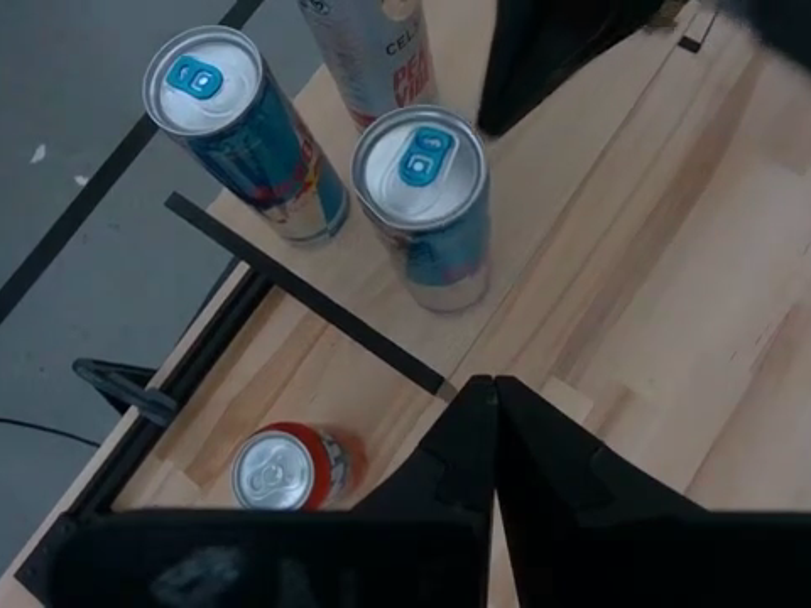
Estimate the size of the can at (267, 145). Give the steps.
Actual size ~ 13.0 cm
Edges: (166, 44), (342, 220)
Apparent size = sqrt((342 - 166)**2 + (220 - 44)**2) = 249 px
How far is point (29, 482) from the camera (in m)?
1.336
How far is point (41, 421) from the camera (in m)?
1.372
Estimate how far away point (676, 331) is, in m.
0.455
